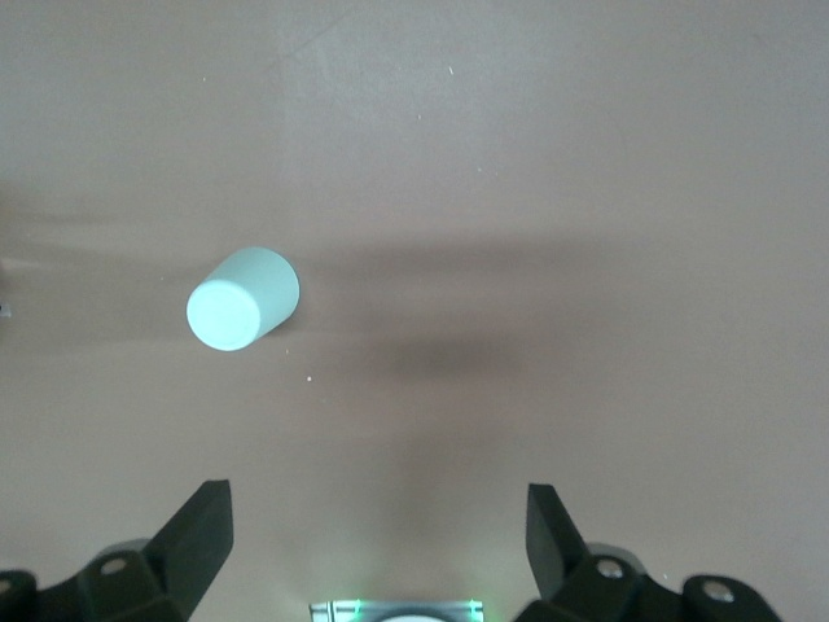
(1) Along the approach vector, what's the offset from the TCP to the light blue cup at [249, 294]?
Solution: 215 mm.
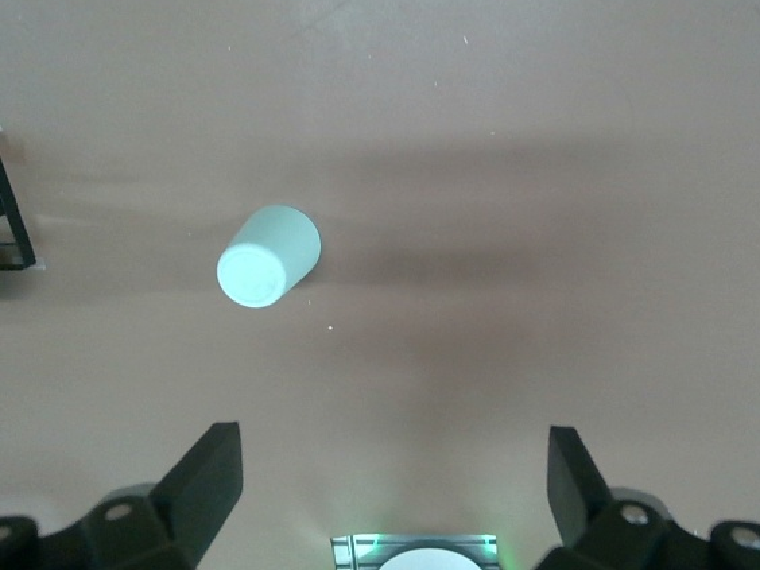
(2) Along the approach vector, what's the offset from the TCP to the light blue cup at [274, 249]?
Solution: 258 mm.
